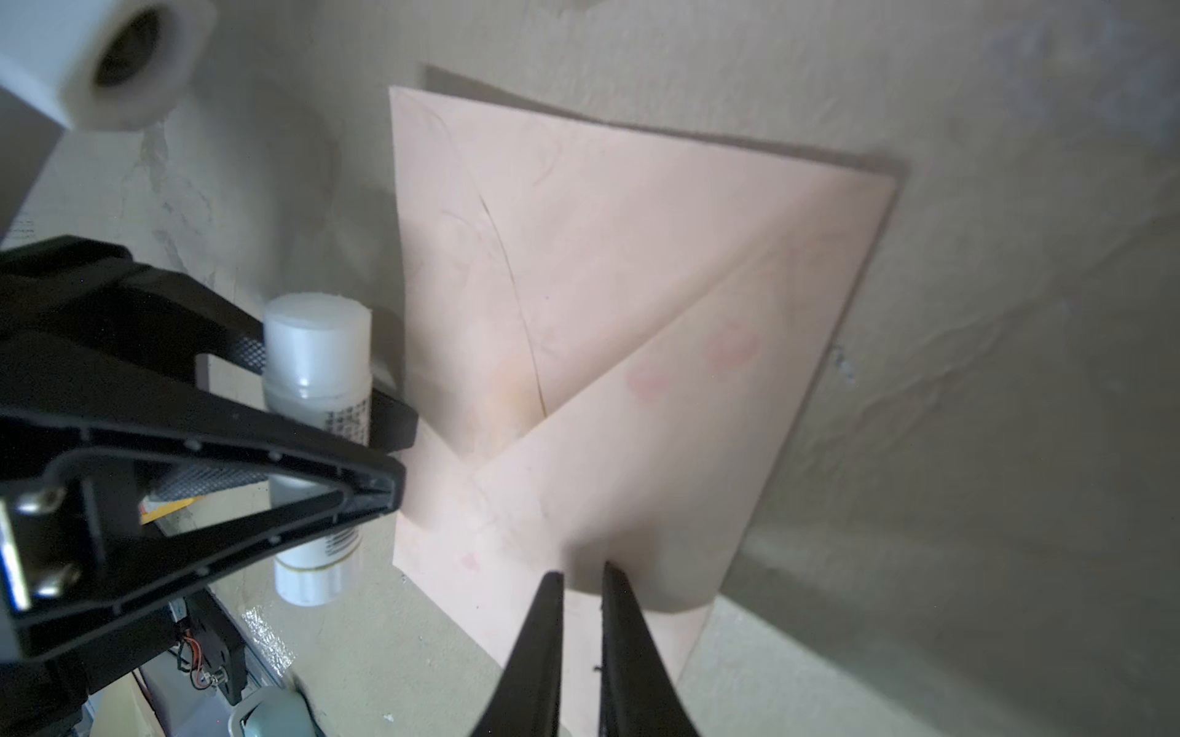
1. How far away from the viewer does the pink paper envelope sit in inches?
3.7
